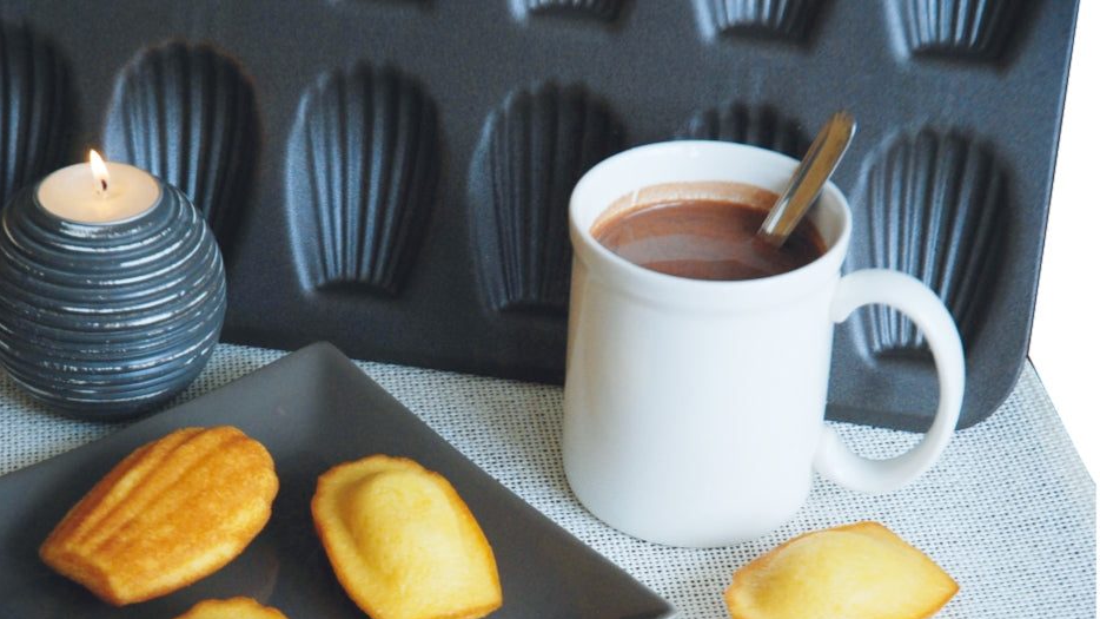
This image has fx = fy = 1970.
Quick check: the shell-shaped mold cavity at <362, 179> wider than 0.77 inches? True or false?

True

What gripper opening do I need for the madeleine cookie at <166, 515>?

Around 1.6 inches

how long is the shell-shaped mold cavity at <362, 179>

Around 2.9 inches

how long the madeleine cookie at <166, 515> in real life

Around 2.8 inches

